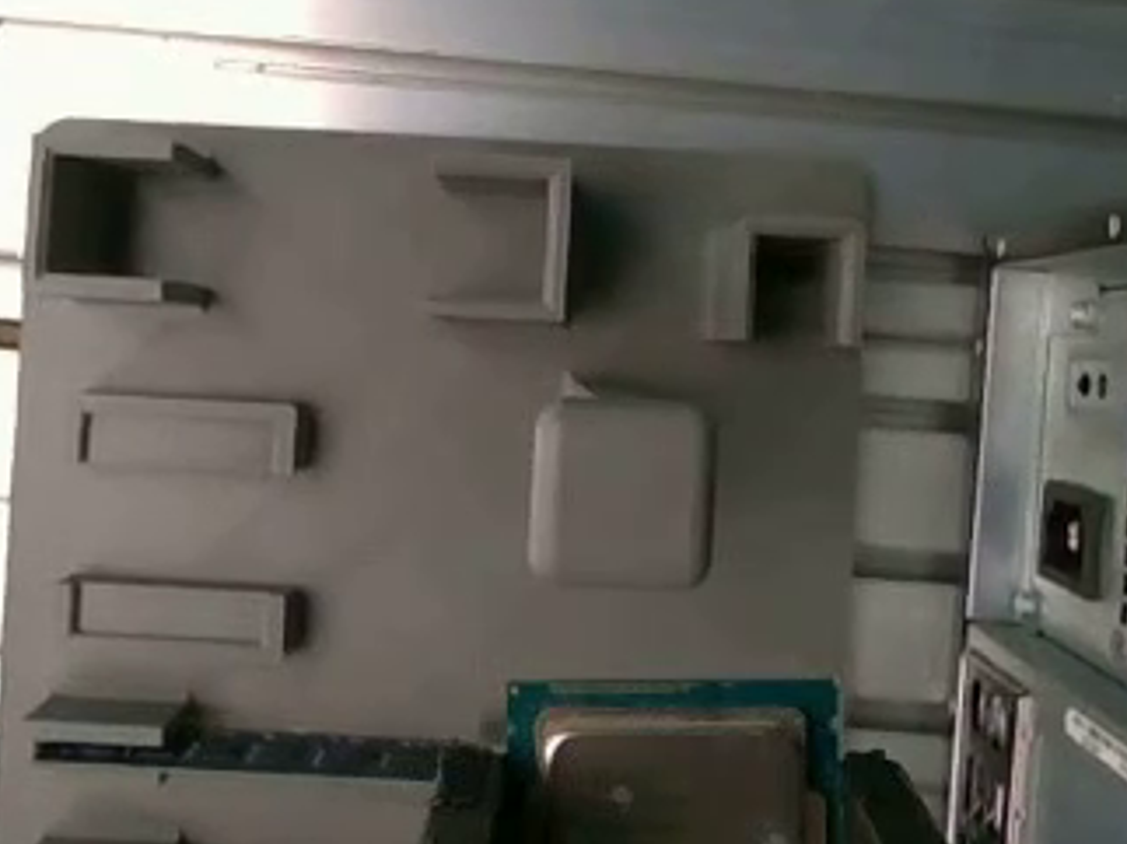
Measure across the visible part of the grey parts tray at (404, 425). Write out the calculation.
True size ≈ 21.6 cm
Edges: (15, 520), (847, 560)
Apparent size = √((847 - 15)² + (560 - 520)²) = 833 px
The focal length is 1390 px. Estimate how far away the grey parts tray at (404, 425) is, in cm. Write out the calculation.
Distance = focal length · true size / apparent size = 1390 · 21.6 / 833 = 36.0 cm
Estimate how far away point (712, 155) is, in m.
0.365
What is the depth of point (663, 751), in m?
0.153
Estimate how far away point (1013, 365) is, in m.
0.360
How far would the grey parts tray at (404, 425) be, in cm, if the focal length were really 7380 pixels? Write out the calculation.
Distance = focal length · true size / apparent size = 7380 · 21.6 / 833 = 191.4 cm
